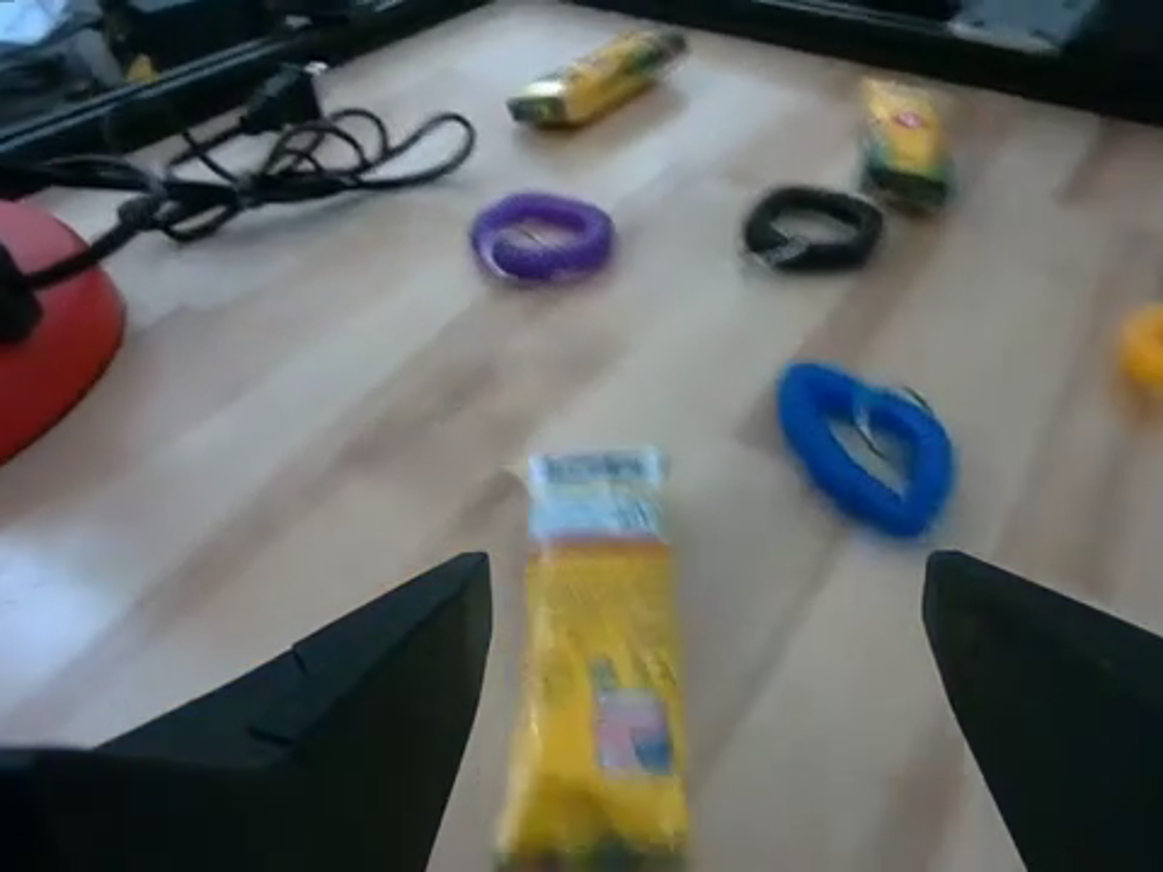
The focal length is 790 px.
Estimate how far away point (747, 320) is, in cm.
25.5
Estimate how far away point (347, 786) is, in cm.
6.5
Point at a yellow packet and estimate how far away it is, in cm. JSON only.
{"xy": [594, 815], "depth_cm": 13.1}
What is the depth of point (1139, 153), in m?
0.333
